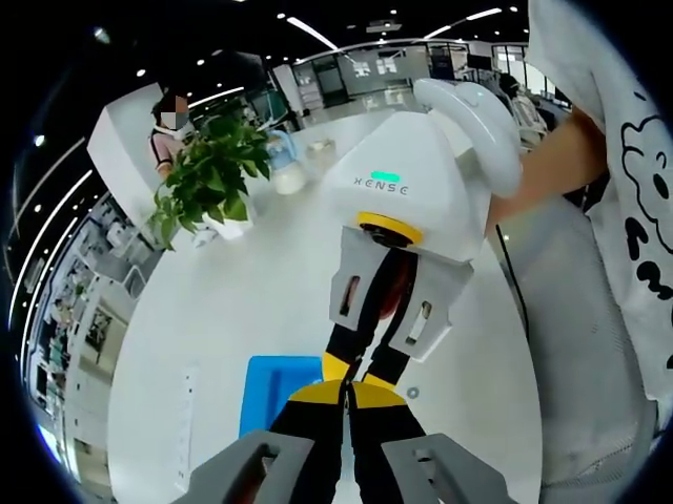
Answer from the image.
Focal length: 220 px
Camera-to-spot at column 419, row 171 range?

7.1 cm

please estimate depth for the spot at column 369, row 270

14.5 cm

how far away is the spot at column 195, row 240 from the camera in this shot

70.9 cm

What is the depth value of the spot at column 284, row 181?

62.3 cm

please estimate depth for the spot at column 321, row 302

38.3 cm

